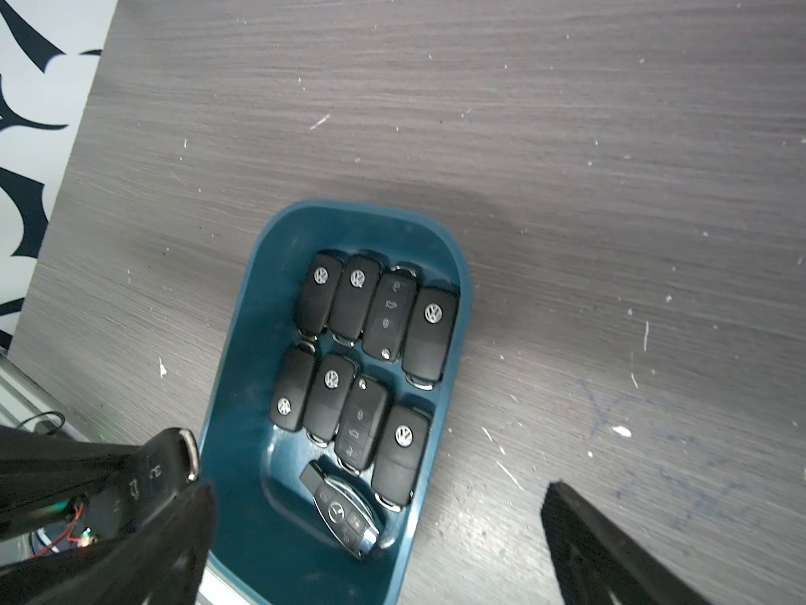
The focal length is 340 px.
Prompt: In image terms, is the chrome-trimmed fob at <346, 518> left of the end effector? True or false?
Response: True.

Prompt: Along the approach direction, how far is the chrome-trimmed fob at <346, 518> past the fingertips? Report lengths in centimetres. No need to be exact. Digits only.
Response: 10

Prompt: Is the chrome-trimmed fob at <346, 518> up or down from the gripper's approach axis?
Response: down

